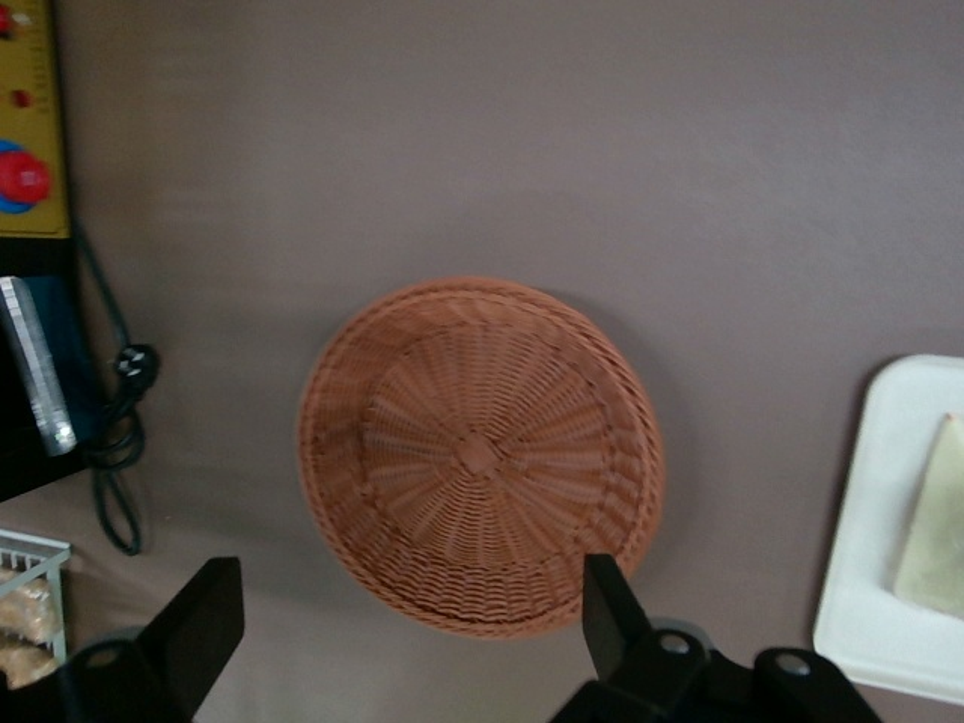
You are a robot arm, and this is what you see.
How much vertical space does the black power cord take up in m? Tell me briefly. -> The black power cord stands 0.026 m high.
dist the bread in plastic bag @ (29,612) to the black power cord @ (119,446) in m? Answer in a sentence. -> Measured point to point, the bread in plastic bag @ (29,612) and the black power cord @ (119,446) are 0.203 m apart.
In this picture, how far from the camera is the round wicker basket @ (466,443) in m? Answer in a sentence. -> The camera is separated from the round wicker basket @ (466,443) by 0.496 m.
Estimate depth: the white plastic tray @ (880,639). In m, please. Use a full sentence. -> The distance from the camera to the white plastic tray @ (880,639) comes out to 0.461 m.
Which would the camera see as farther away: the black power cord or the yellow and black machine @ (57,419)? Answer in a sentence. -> As for the black power cord and the yellow and black machine @ (57,419), the farther away is the black power cord.
